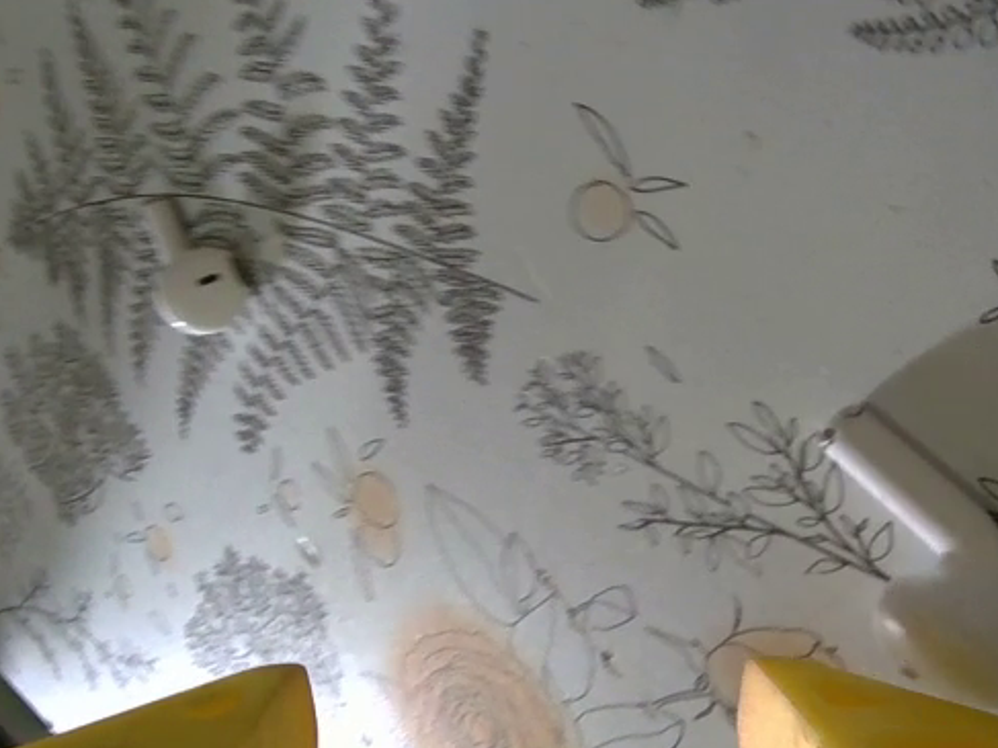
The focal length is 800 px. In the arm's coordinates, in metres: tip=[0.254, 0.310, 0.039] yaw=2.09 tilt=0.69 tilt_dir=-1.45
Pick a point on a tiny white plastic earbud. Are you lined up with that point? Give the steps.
Tiny white plastic earbud: pixel (960, 621)
Spot straight below the gripper: (637, 617)
Error right in the picture: about 0.041 m
Error up in the picture: about 0.013 m
Picture right, in the arm's axes = (cos(yaw), sin(yaw)) = (cos(2.09), sin(2.09)) = (-0.496, 0.868)
Picture up, in the arm's axes = (-sin(yaw), cos(yaw)) = (-0.868, -0.496)
Move = error right * picture right + error up * picture up = 0.041 * (-0.496, 0.868) + 0.013 * (-0.868, -0.496) = (-0.032, 0.029) m
New position = tip + move = (0.254, 0.310) + (-0.032, 0.029) = (0.222, 0.339) m
Distance to move = sqrt((-0.032)^2 + 0.029^2) = 0.043 m
Lined up (within 0.02 m)? 0.043 >= 0.02, so no
